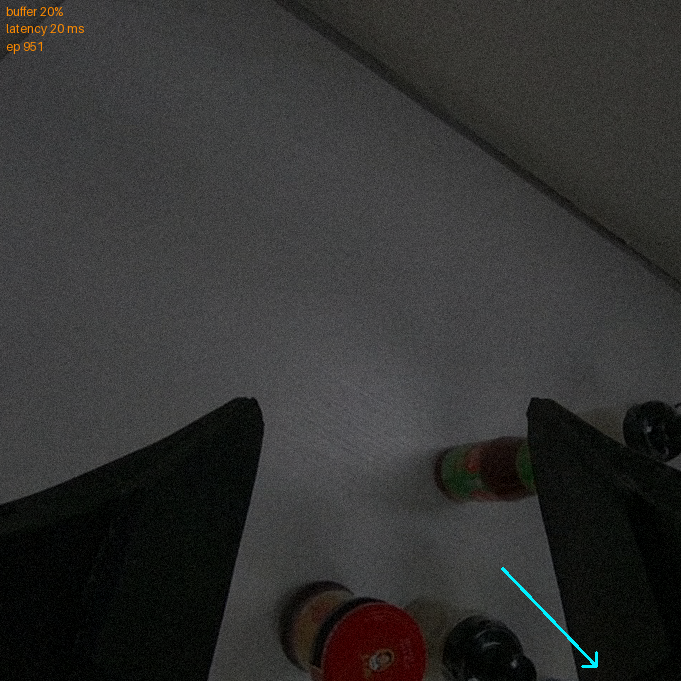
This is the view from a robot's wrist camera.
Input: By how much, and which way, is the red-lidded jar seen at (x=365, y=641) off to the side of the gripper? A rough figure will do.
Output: Looks like 1 in to the left.
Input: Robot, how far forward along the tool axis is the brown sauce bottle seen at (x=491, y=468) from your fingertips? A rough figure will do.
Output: About 5 in, forward only.
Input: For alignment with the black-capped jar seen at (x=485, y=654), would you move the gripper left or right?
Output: Right, judging by the image.
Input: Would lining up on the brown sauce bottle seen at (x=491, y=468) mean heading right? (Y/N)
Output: Y
